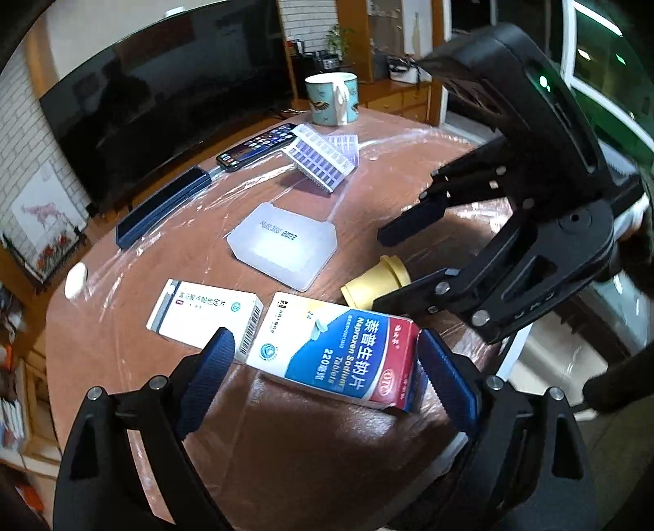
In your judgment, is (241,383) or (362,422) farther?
(241,383)

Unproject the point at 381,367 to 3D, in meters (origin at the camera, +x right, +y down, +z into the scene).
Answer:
(0.026, 0.047, 0.108)

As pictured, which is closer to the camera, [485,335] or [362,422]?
[485,335]

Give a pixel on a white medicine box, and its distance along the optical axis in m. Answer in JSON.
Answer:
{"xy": [204, 313], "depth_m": 0.169}

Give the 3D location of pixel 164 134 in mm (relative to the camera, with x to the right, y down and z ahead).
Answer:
(-740, -613, 869)

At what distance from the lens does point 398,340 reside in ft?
0.377

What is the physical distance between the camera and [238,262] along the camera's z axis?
0.710 feet

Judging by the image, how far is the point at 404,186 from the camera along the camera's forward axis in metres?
0.255

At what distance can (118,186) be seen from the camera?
0.827 m

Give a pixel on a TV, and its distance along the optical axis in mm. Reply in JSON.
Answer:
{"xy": [155, 102], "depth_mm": 740}

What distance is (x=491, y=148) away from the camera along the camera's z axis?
13.0cm

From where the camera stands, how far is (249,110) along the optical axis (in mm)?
1113

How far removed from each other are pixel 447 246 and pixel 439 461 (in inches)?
6.63

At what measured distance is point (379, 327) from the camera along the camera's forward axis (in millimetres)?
120

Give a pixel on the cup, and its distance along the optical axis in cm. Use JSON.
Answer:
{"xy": [374, 284], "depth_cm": 15.5}

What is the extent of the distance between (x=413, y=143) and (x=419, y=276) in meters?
0.232

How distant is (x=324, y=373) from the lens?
0.109 m

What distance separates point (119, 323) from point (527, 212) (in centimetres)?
33.4

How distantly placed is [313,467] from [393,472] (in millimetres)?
48

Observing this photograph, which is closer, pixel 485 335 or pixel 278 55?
pixel 485 335
